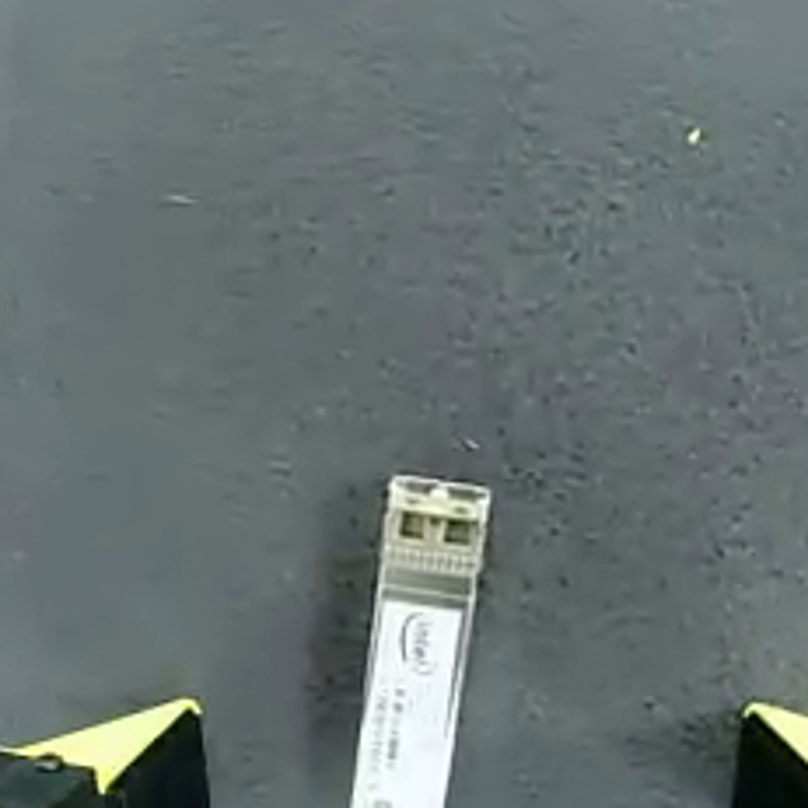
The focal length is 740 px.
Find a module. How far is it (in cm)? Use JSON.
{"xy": [417, 701], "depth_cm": 10.2}
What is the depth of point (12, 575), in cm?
11.4
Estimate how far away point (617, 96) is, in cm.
11.4
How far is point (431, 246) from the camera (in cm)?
11.4
